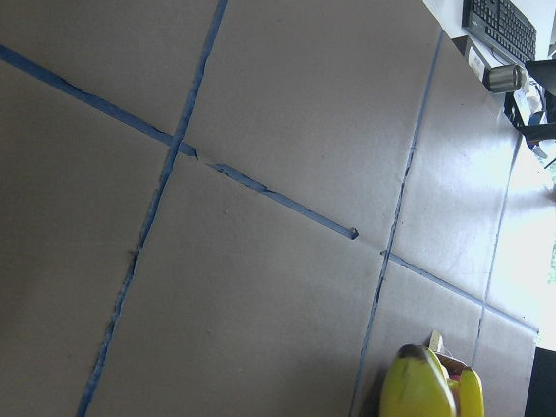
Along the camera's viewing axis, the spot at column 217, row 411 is 48 centimetres out.
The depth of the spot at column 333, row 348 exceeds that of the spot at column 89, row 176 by 24 centimetres.
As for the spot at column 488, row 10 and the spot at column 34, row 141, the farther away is the spot at column 488, row 10.
